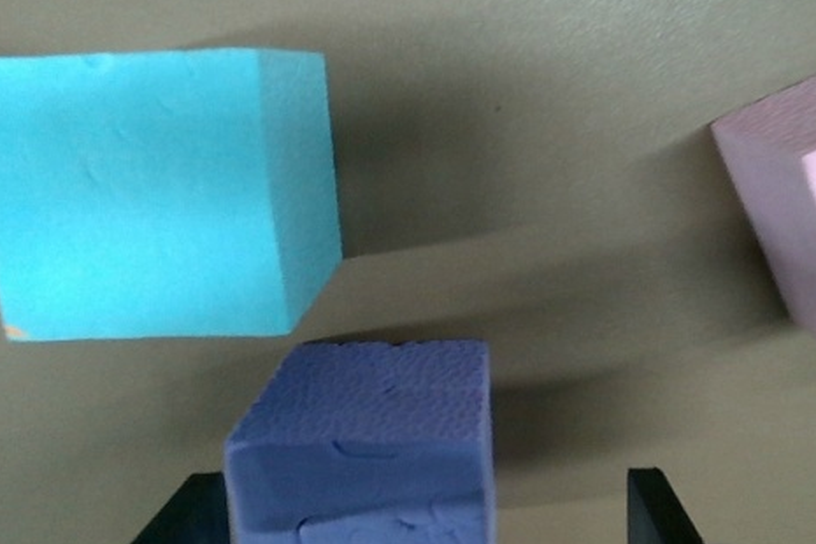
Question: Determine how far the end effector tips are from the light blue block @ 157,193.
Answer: Roughly 9.0 cm.

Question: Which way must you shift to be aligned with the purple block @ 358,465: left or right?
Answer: Easy: left.

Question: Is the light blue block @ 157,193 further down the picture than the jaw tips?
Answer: No.

